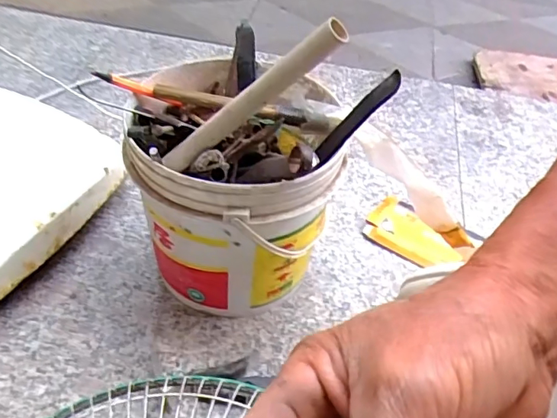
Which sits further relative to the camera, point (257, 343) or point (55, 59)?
point (55, 59)

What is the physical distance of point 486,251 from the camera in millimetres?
207

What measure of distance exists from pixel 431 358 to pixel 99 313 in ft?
1.40

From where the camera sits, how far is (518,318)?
17.9 centimetres

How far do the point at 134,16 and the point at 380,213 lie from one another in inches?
31.87

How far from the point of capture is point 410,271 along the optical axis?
604 millimetres

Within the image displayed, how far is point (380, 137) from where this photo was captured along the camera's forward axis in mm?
472

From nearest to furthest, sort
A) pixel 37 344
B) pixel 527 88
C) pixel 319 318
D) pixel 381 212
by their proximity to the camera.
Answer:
1. pixel 37 344
2. pixel 319 318
3. pixel 381 212
4. pixel 527 88

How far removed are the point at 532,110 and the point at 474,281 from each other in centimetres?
78.0

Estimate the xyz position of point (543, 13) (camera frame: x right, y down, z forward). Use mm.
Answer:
(748, -552, 1473)

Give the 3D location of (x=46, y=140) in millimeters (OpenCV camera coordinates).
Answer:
(-293, -86, 660)

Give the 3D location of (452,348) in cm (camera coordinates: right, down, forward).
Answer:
(5.5, 4.4, 16.5)

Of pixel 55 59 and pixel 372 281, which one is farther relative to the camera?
pixel 55 59

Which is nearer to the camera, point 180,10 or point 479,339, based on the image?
point 479,339

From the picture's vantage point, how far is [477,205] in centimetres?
69.2

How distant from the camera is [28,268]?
0.51m

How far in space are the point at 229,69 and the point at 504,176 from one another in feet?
1.46

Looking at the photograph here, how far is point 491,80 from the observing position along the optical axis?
1.14 metres

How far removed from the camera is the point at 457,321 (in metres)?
0.17

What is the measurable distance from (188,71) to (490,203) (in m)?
0.43

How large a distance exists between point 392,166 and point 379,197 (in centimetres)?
20.6

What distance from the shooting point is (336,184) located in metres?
0.46

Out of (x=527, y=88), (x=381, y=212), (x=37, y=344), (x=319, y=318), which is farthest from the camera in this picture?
(x=527, y=88)
